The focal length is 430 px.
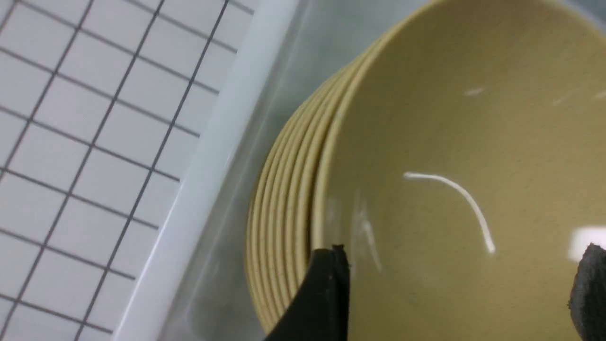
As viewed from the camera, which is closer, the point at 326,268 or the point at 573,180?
the point at 326,268

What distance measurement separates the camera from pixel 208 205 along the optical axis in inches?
8.62

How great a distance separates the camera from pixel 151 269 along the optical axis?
0.207 meters

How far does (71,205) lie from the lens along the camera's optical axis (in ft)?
0.957

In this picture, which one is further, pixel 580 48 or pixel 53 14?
pixel 53 14

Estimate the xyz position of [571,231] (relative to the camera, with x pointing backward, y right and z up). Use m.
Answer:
(-0.252, 0.156, -0.033)

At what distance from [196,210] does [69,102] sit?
0.151m

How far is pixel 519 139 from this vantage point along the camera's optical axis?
0.258 metres

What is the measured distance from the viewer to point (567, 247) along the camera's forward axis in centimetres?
25.2

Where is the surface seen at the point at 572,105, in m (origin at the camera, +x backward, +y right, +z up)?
(-0.239, 0.149, 0.039)

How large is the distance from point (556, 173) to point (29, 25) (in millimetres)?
357

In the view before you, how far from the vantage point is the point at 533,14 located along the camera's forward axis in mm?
205

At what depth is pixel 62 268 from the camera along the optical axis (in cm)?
28.8

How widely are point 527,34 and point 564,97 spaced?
0.158ft

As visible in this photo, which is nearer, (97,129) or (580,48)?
(580,48)

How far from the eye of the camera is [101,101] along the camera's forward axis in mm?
301

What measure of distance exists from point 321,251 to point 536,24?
176 millimetres

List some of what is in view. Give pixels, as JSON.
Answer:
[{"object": "top bowl", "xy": [450, 142]}]
